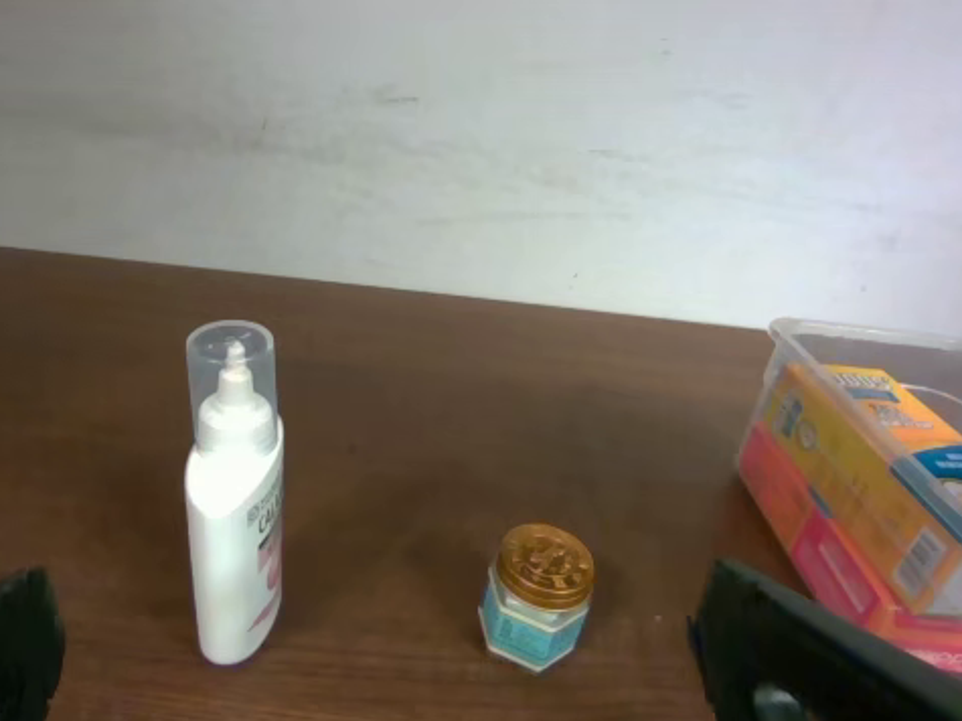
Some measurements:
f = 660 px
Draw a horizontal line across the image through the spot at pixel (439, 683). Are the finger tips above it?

yes

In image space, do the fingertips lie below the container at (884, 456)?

yes

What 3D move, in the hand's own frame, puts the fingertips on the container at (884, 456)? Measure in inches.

right by 8.9, down by 3.7, forward by 7.0

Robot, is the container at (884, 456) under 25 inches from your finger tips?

yes

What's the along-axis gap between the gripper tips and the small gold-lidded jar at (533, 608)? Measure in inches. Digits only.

4.8

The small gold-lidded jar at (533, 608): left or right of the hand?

right

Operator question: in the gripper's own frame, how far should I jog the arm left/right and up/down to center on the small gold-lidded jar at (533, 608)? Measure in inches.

right by 2.4, down by 5.2

